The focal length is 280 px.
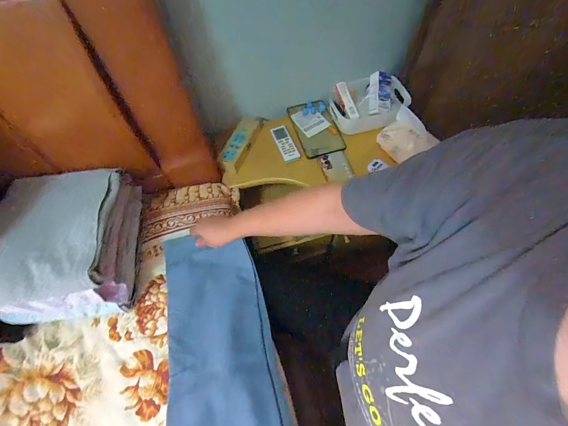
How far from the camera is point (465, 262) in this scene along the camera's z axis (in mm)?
222

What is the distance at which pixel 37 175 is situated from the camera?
0.557 meters

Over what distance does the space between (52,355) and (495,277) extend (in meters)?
0.723

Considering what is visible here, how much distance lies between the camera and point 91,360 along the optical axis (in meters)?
0.529

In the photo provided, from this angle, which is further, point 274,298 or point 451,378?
point 274,298

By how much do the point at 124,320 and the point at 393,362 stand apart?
0.516 m

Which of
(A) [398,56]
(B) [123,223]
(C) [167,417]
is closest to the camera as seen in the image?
(C) [167,417]

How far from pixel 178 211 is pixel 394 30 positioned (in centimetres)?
76.3

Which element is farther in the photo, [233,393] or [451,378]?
[233,393]

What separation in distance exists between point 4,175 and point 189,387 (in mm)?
527

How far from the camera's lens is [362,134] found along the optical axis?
2.703 ft

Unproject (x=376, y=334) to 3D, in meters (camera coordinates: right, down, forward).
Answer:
(0.093, 0.121, 0.277)

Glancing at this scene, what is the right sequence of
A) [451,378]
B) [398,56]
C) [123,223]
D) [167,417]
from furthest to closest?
[398,56] > [123,223] > [167,417] > [451,378]

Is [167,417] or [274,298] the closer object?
[167,417]

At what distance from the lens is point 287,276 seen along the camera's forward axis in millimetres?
596

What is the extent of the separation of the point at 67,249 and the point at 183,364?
28.0cm

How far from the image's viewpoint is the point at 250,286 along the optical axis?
1.887ft

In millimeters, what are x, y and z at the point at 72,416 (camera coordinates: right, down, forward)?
(-374, 360, 492)

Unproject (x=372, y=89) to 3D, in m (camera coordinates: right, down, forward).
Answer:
(0.245, -0.344, 0.772)

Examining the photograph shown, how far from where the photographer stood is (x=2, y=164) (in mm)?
521

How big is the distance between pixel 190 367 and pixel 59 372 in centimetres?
25.5

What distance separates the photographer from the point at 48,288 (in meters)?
0.435

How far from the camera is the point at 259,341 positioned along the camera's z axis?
0.536 meters
